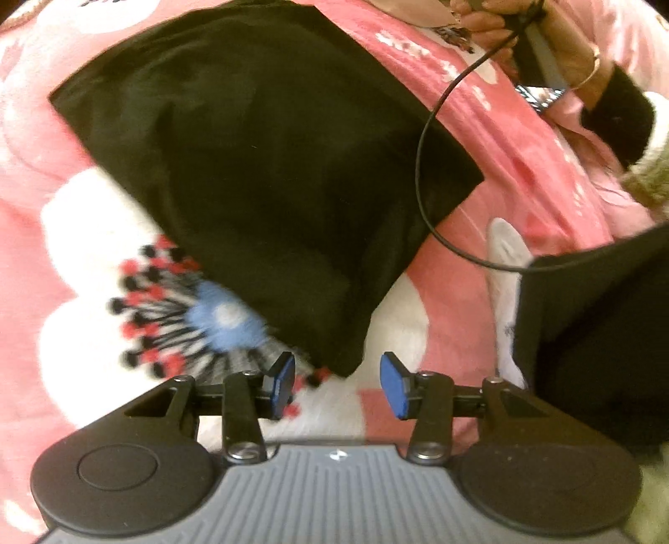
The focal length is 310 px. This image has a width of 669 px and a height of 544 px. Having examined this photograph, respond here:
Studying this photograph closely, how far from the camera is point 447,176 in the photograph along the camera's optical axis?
22.7 cm

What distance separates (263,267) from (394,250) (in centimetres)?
8.6

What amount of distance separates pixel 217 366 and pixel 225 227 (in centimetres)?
7.8

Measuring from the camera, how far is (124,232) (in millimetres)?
146

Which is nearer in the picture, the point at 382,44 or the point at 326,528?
the point at 326,528

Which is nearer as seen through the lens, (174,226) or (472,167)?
(174,226)

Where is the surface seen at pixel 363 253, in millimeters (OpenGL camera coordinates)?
(15, 18, -195)

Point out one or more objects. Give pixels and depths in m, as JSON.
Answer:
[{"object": "folded black garment", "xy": [267, 167], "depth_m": 0.169}]

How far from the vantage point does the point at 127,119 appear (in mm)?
140

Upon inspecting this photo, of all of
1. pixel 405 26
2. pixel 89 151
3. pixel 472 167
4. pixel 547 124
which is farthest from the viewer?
pixel 547 124

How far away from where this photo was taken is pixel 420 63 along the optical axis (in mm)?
277

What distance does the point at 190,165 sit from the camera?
153 mm

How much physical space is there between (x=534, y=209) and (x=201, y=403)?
15.85 inches

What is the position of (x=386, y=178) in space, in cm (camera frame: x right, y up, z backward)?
(3.2, 7.1, -20.1)

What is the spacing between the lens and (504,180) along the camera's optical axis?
30.8cm

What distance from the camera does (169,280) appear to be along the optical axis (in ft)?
0.509

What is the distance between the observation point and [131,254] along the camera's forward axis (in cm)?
14.6

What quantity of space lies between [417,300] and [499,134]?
10.01 inches
